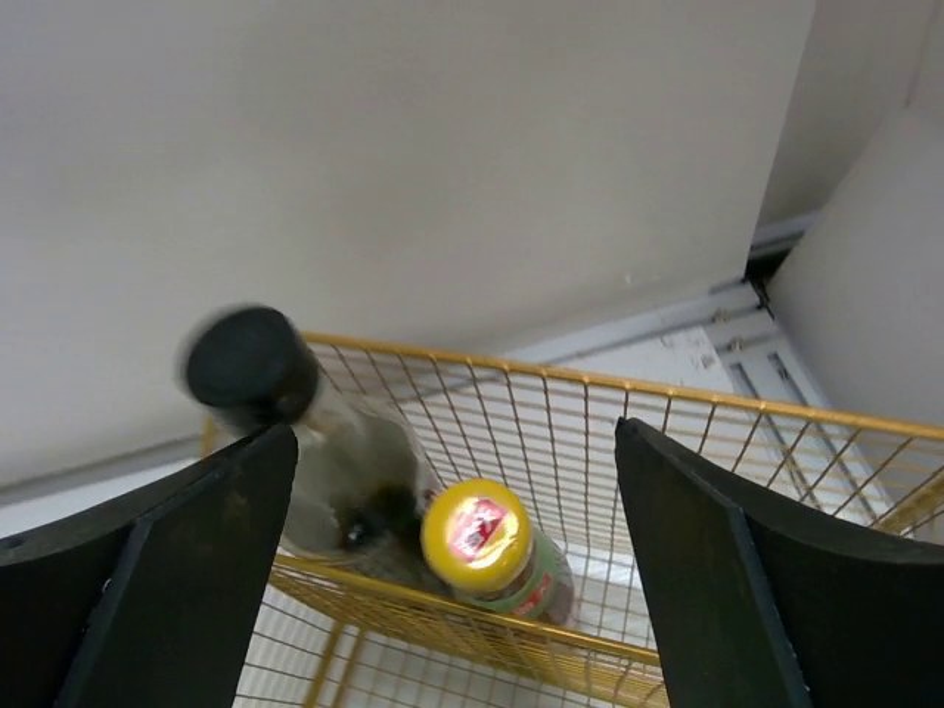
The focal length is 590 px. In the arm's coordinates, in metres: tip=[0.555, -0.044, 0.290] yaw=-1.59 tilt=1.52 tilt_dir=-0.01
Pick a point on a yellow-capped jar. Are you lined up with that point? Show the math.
Yellow-capped jar: pixel (483, 546)
Going straight down, the gripper lands at: (479, 491)
Gap right in the picture ≈ 0.000 m
Gap up in the picture ≈ -0.016 m
Picture right, in the arm's axes = (cos(yaw), sin(yaw)) = (cos(-1.59), sin(-1.59)) = (-0.019, -1.000)
Picture up, in the arm's axes = (-sin(yaw), cos(yaw)) = (1.000, -0.019)
Move = gap right × picture right + gap up × picture up = 0.000 × (-0.019, -1.000) + (-0.016) × (1.000, -0.019) = (-0.016, 0.000) m
Target = tip + move = (0.555, -0.044) + (-0.016, 0.000) = (0.539, -0.044) m
Distance to move = √((-0.016)² + 0.000²) = 0.016 m
Lined up (within 0.02 m)? 0.016 < 0.02, so yes
